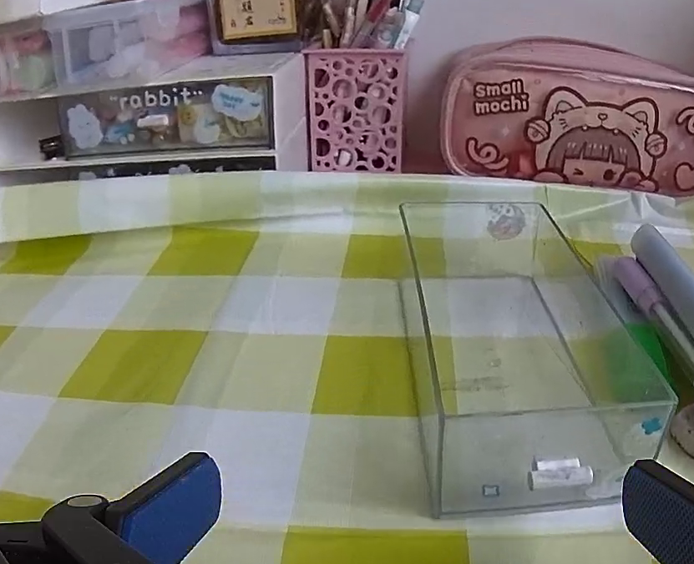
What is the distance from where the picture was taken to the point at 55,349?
0.930 ft

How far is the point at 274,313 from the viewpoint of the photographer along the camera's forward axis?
30.7 cm

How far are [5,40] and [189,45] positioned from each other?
135 mm

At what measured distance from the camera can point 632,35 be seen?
1.495ft

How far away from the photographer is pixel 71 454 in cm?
21.8

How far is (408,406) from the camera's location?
239mm

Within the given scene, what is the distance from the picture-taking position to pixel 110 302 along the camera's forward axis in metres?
0.32

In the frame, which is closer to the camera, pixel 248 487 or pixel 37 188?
pixel 248 487

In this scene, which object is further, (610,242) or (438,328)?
(610,242)

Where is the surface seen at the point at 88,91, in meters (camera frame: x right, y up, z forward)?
(-0.167, 0.122, 0.362)

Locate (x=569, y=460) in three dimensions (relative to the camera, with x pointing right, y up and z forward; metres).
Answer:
(0.066, -0.054, 0.174)

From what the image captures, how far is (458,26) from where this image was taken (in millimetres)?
474

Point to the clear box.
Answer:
(516,360)

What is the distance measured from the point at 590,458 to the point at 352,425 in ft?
0.30

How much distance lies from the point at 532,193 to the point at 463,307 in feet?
0.40

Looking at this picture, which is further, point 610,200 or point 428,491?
point 610,200

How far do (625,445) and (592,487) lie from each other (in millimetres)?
19

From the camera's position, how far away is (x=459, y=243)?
37.0 cm
